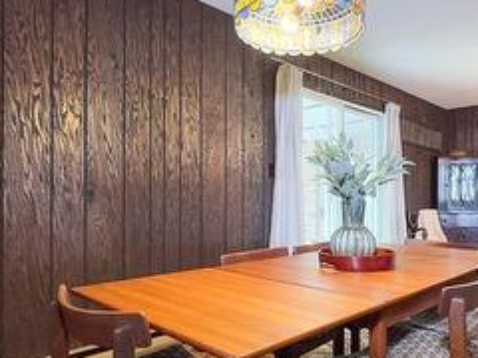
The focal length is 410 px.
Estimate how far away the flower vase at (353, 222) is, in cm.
184.6
